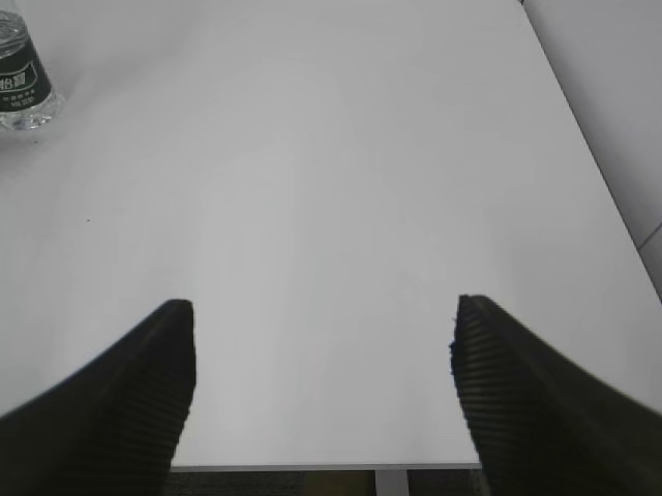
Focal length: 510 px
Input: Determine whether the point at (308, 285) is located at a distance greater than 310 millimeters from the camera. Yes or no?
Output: Yes.
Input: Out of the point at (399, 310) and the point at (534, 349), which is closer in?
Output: Looks like the point at (534, 349).
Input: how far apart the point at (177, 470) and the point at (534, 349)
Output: approx 294 millimeters
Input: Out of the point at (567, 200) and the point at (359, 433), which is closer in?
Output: The point at (359, 433) is the nearer one.
